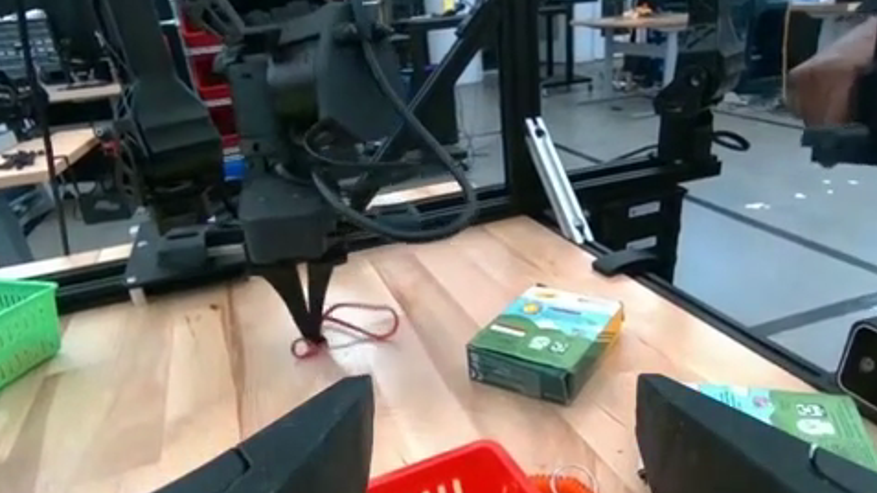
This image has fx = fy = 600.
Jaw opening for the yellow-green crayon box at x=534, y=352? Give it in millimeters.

About 79 millimeters

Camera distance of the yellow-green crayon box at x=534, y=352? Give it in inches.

About 14.8 inches

